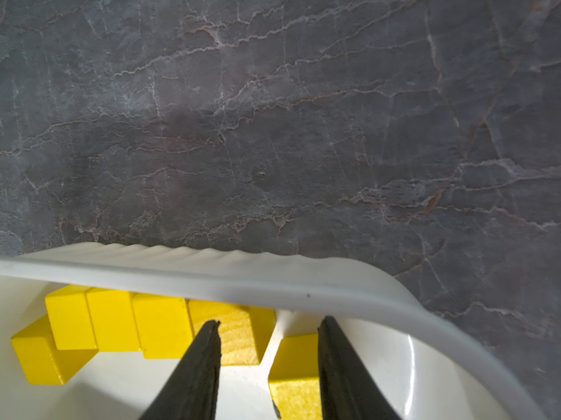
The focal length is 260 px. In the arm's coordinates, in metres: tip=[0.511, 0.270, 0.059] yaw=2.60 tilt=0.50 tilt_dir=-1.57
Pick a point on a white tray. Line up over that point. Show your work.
White tray: pixel (223, 282)
Where the gripper would land: (289, 293)
Error right in the image ≈ -0.007 m
Error up in the image ≈ 0.029 m
Image right, in the arm's axes = (cos(yaw), sin(yaw)) = (cos(2.60), sin(2.60)) = (-0.857, 0.516)
Image up, in the arm's axes = (-sin(yaw), cos(yaw)) = (-0.516, -0.857)
Move = error right * image right + error up * image up = -0.007 * (-0.857, 0.516) + 0.029 * (-0.516, -0.857) = (-0.009, -0.028) m
Goal = tip + move = (0.511, 0.270) + (-0.009, -0.028) = (0.502, 0.242) m
Distance to move = sqrt((-0.009)^2 + (-0.028)^2) = 0.029 m
Lined up before the move (within 0.02 m)? 0.029 >= 0.02, so no
